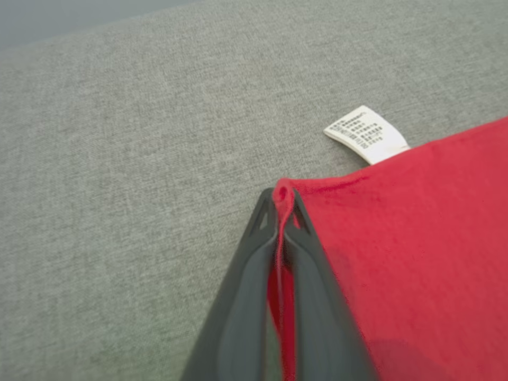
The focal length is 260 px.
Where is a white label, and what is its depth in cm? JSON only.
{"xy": [360, 130], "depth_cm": 11.6}
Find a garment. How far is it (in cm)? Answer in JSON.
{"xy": [464, 228], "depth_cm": 10.0}
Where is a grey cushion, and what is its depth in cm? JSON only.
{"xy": [120, 128], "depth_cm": 12.0}
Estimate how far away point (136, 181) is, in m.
0.109
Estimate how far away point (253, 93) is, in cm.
12.8
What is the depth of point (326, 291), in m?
0.064
